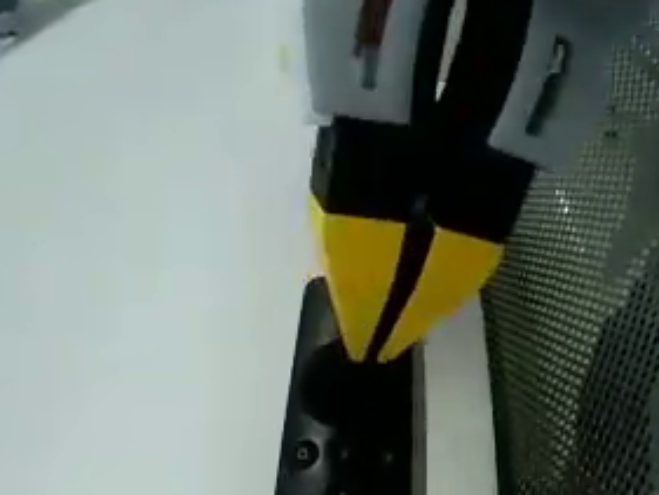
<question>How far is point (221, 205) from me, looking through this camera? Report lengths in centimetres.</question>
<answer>22.9</answer>
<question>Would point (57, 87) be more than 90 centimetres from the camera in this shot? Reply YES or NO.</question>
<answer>NO.</answer>
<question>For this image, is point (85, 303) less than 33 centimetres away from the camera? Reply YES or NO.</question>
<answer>YES.</answer>
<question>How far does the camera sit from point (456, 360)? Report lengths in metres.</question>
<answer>0.166</answer>
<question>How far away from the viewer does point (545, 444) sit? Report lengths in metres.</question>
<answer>0.160</answer>
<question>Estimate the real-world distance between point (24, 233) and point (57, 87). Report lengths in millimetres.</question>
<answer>188</answer>
